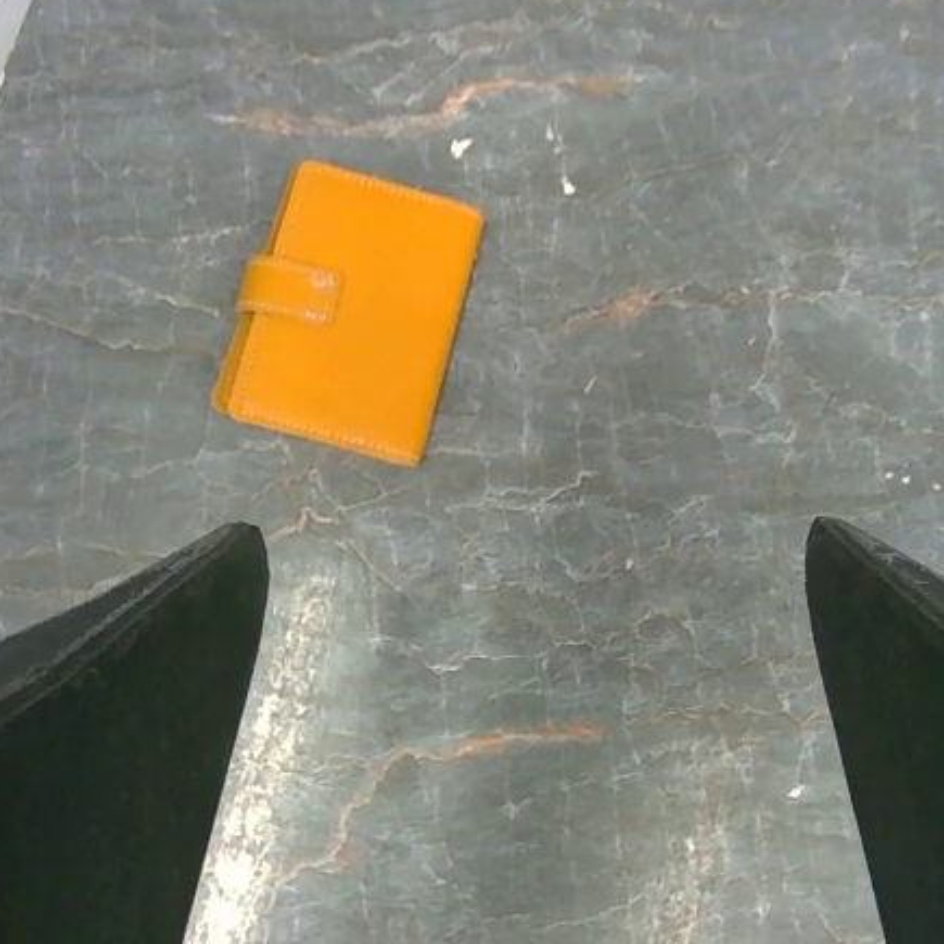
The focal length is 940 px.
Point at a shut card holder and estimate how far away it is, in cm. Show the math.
Position in the image: (354, 313)
Opposite edges: (314, 439), (384, 181)
Size in the image = √((384 − 314)² + (439 − 181)²) = 267 px
True size ≈ 10.2 cm
Depth = focal length × true size ÷ size in the image = 940 × 10.2 ÷ 267 = 35.9 cm
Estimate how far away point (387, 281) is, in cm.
35.4
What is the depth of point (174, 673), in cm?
11.1
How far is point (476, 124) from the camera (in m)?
0.392
